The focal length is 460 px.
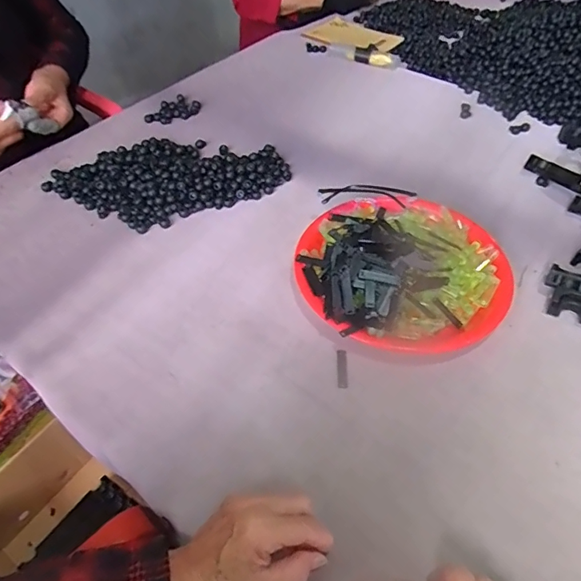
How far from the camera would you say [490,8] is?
1.338 metres

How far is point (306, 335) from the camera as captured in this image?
0.532 m

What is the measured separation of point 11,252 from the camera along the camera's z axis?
637 mm

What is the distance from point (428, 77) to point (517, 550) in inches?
36.09

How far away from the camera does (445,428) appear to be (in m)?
0.461

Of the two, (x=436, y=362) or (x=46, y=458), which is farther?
(x=46, y=458)

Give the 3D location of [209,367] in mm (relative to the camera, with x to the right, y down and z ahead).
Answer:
(-89, 85, 501)

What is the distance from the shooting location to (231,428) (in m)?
0.452

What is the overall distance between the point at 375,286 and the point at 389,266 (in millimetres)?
34

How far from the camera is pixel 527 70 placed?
0.908 m

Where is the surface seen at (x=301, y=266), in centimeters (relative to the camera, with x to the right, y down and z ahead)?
(1.3, -3.0, 57.0)

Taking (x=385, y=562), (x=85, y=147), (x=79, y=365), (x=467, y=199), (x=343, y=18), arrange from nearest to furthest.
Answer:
(x=385, y=562)
(x=79, y=365)
(x=467, y=199)
(x=85, y=147)
(x=343, y=18)

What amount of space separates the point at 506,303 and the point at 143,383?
0.422 meters

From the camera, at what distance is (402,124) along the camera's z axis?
0.838 meters

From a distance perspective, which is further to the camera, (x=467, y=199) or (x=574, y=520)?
(x=467, y=199)

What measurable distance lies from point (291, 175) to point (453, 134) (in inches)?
12.25

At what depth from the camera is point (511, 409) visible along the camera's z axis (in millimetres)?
474

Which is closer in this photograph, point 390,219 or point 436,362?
point 436,362

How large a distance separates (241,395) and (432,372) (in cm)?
21.1

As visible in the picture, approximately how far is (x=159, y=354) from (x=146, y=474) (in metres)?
0.133

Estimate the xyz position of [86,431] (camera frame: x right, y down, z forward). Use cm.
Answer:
(-19.6, 13.5, 43.7)

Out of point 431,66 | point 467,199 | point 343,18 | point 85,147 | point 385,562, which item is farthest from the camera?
point 343,18

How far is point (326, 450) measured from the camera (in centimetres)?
43.6
